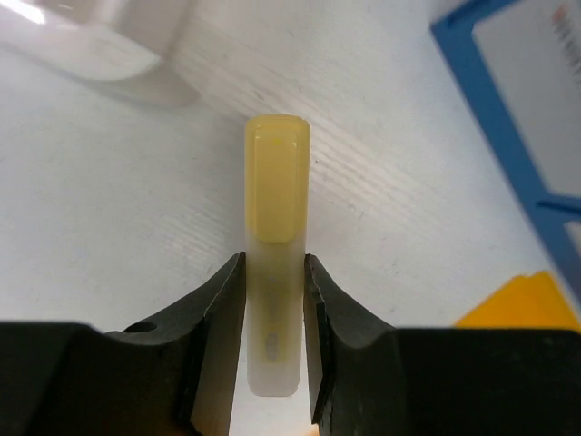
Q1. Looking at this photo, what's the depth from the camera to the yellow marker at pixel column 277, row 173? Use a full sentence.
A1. The depth at the yellow marker at pixel column 277, row 173 is 12.3 cm.

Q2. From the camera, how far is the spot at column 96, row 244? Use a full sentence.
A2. The z-distance from the camera to the spot at column 96, row 244 is 18.6 cm.

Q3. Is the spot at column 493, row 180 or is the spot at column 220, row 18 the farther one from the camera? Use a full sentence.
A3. In this photo, of the spot at column 493, row 180 and the spot at column 220, row 18, the more distant one is the spot at column 493, row 180.

